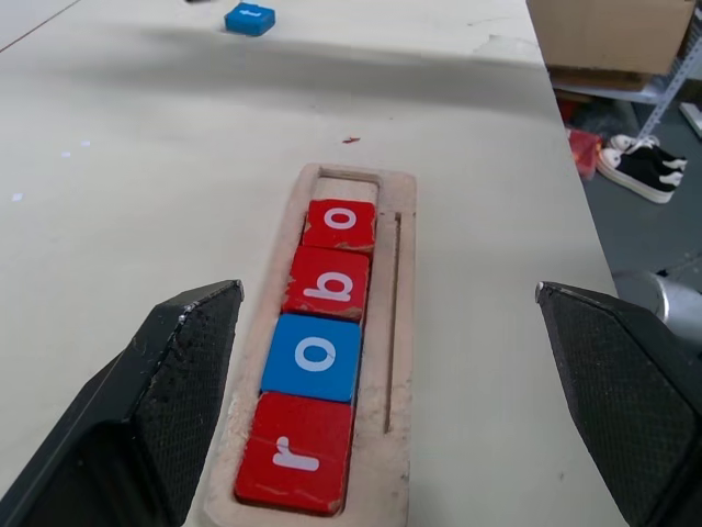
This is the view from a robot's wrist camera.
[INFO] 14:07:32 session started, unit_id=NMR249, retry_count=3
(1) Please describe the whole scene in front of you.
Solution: A wooden tray holding red and blue lettered tiles lies on a pale table between two black gripper fingers, and another blue block sits farther away on the table. Off to the right, beyond the table's edge, there are a cardboard box on a shelf and a black and white shoe near the floor.
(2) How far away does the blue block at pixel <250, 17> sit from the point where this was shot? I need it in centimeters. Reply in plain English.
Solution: Approximately 33.2 centimetres.
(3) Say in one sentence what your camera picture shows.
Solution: The picture shows two dark gripper fingers on either side of a wooden tray with four lettered tiles on a light-coloured table.
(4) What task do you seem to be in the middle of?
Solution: It looks like placing lettered blocks into a wooden tray to spell a word.
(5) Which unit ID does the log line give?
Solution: NMR249
